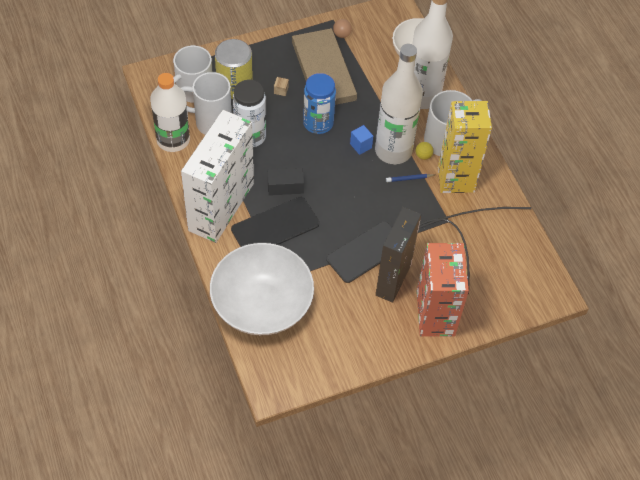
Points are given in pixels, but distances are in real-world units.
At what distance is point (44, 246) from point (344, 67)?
107.0 centimetres

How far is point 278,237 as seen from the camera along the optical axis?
2.18 meters

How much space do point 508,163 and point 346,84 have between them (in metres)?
0.98

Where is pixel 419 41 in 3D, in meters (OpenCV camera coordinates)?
(0.193, -0.385, 2.213)

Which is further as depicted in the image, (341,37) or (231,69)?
(341,37)

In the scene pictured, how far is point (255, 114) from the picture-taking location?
7.229 ft

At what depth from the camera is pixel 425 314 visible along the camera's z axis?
2016mm

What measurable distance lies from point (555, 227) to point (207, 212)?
1317mm

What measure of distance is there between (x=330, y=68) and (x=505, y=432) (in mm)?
1016

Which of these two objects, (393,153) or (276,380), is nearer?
(276,380)

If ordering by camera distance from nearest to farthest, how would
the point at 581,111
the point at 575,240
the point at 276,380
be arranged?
the point at 276,380 < the point at 575,240 < the point at 581,111

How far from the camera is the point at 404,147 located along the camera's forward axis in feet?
7.36

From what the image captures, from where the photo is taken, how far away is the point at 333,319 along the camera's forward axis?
2102mm

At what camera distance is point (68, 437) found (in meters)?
2.74

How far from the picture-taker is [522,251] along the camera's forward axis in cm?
219.4

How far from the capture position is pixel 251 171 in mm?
2203

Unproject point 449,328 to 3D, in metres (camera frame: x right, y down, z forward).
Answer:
(0.234, 0.160, 2.064)
